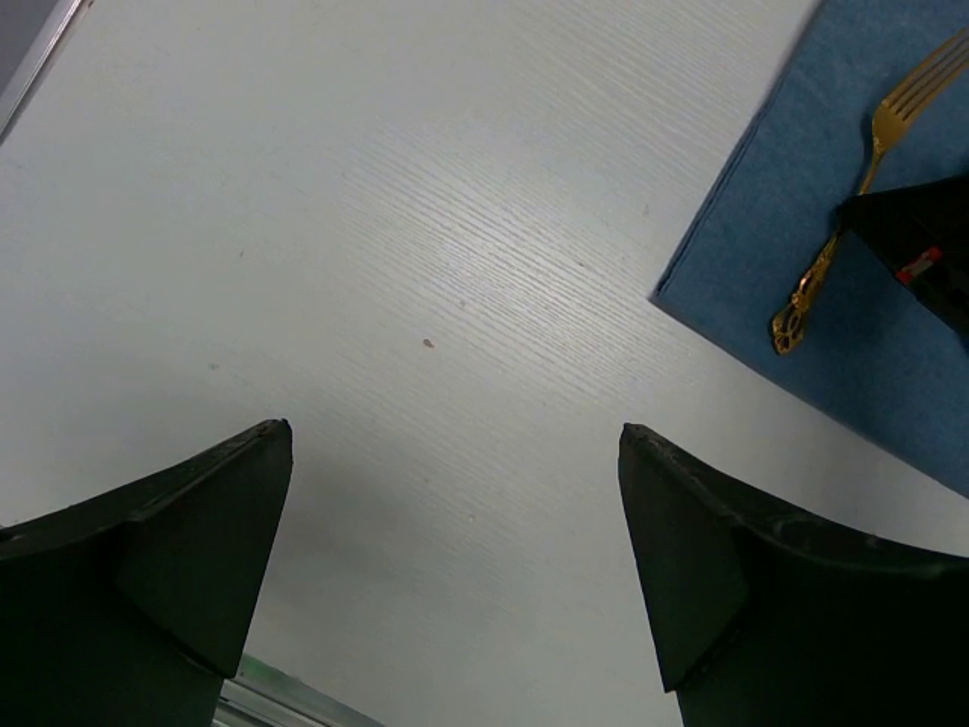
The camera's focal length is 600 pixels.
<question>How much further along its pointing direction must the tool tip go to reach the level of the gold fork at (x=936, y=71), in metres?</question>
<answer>roughly 0.297 m</answer>
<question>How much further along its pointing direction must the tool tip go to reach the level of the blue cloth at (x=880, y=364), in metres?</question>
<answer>roughly 0.159 m</answer>
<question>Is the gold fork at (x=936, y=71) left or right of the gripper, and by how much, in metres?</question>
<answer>right by 0.292 m</answer>
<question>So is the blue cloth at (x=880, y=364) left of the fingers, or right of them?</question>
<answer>right</answer>
